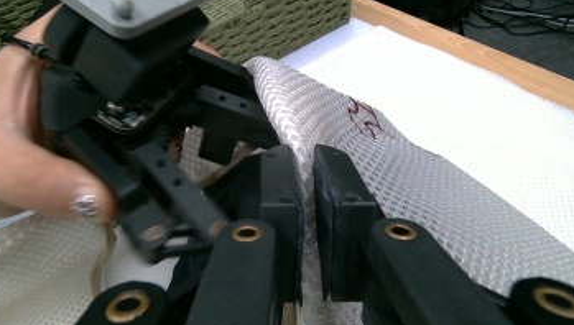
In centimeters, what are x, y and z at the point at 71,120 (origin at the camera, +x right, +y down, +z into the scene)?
(-8.1, -1.6, 13.0)

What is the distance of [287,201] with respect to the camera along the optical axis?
0.256ft

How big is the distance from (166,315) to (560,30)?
194.1 centimetres

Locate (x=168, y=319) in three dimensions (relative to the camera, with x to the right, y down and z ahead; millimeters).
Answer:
(-19, 25, 57)

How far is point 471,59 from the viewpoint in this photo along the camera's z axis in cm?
41.6

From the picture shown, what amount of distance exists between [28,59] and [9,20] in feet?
1.304

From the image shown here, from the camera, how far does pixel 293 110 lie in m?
0.140

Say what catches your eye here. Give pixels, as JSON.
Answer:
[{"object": "mesh bag", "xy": [433, 199]}]

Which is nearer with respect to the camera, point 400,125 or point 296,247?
point 296,247

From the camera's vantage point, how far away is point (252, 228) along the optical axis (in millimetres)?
71

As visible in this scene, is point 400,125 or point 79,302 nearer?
point 79,302

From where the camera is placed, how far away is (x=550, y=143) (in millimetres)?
286

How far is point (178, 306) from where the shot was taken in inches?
2.43

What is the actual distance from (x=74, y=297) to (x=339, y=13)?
395mm

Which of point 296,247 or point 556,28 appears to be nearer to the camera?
point 296,247

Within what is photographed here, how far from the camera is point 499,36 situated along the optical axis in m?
1.517

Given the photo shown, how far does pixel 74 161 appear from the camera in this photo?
0.138m

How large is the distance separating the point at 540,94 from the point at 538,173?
0.148 metres
